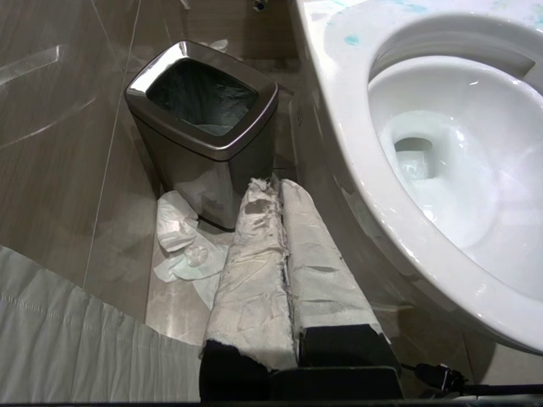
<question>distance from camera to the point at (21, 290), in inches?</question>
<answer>about 7.7 in</answer>
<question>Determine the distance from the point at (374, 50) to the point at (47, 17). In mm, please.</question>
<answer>about 382 mm</answer>
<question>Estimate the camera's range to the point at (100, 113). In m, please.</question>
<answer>about 0.530 m</answer>
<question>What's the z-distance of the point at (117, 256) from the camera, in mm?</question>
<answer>about 589 mm</answer>
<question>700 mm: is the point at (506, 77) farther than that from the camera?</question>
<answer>no</answer>
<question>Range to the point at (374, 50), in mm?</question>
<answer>about 469 mm</answer>
